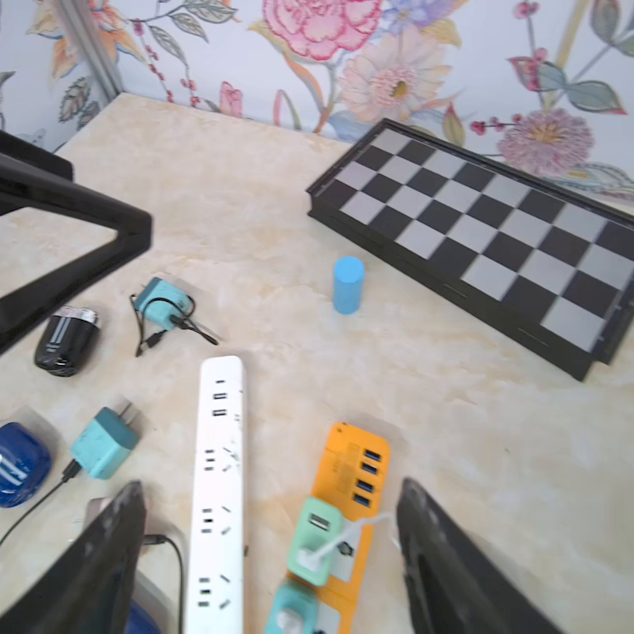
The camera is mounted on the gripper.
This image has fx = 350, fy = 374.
Query: how far ahead along the gripper direction is the teal charger at [104, 445]
(A) 0.082 metres
(B) 0.333 metres
(C) 0.670 metres
(D) 0.166 metres
Result: (D)
Query: Compared with the jaws, is the white power strip at [214, 615] on the left or the right?
(A) right
(B) left
Result: (B)
Query: Find how much the white power strip at [214, 615] is above or below the end effector axis, per the wrist camera.
(A) 0.202 metres up
(B) 0.202 metres down
Result: (B)
Query: In this wrist-cam shot, is the teal charger at [104, 445] on the left or the right side of the fingers?
(A) right
(B) left
Result: (B)
Query: What is the remaining forward travel for the fingers to reach the white power strip at [214, 615]?
(A) 0.035 metres
(B) 0.067 metres
Result: (B)
